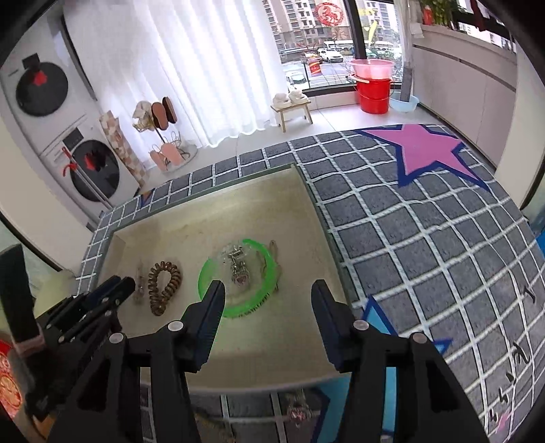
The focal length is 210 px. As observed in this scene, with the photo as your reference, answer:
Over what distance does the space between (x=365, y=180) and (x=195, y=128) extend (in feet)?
5.689

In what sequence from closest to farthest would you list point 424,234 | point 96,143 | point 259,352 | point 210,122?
point 259,352, point 424,234, point 96,143, point 210,122

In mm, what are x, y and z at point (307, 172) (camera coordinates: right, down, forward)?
(46, -64, 267)

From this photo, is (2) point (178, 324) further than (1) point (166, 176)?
No

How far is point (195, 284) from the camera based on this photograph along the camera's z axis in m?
0.198

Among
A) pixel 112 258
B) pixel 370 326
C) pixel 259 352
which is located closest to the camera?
pixel 370 326

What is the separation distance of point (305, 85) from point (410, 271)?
1.880 m

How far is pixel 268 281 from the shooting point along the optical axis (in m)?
0.168

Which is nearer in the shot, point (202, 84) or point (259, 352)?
point (259, 352)

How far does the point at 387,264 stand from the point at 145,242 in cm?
30.3

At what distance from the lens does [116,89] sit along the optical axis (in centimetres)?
117.7

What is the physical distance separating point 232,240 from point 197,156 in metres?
1.665

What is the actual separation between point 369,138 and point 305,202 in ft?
0.584

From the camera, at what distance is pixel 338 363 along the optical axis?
0.063 meters

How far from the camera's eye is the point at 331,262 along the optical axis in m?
0.155

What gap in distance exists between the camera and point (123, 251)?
0.871 ft

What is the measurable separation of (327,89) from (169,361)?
77.67 inches

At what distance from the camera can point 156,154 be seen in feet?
4.845

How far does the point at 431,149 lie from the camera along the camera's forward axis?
243mm

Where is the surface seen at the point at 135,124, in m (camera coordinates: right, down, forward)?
(-1.126, -0.831, 1.344)

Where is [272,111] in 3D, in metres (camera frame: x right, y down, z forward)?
(0.005, -0.921, 1.585)

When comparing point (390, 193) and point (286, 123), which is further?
point (286, 123)

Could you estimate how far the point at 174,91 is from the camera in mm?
1323
